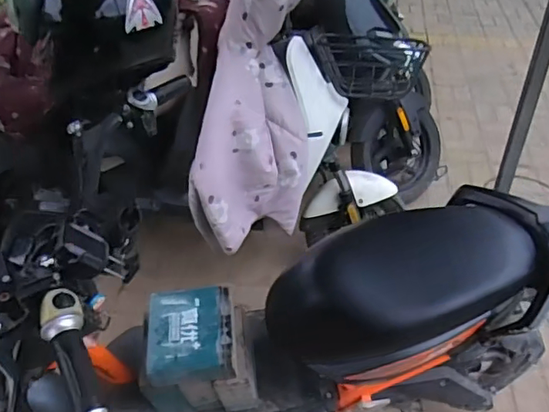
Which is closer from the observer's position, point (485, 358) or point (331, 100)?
point (485, 358)

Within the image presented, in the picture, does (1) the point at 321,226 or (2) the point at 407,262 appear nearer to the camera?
(2) the point at 407,262

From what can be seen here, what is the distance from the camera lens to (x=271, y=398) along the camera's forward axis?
1.160 metres

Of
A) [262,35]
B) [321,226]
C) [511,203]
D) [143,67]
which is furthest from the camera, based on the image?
[321,226]

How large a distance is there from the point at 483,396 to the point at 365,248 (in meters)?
0.489

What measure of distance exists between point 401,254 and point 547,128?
148.2cm

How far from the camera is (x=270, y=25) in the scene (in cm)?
126.7

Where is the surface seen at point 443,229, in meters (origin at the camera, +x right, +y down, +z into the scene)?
(0.347, 0.048, 1.079)

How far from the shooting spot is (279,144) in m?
1.425

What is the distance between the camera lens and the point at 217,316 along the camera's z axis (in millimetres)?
1048

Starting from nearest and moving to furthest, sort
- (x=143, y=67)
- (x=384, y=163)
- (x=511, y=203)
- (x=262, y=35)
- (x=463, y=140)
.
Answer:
(x=143, y=67)
(x=511, y=203)
(x=262, y=35)
(x=384, y=163)
(x=463, y=140)

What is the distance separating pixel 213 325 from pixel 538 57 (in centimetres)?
96.4

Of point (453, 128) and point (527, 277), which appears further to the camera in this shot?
point (453, 128)

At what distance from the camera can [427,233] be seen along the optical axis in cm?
109.7

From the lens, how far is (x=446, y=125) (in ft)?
7.937

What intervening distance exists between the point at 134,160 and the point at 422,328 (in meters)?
0.904

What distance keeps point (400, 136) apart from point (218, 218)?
917mm

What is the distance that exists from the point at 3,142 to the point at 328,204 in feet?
3.336

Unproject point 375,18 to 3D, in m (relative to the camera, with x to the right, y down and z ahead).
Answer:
(0.331, -0.611, 1.717)

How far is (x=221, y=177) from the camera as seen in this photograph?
52.42 inches

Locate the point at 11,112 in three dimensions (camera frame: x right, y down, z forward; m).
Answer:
(-0.736, -0.263, 1.474)

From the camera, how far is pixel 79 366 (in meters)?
0.543

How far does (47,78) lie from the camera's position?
784mm
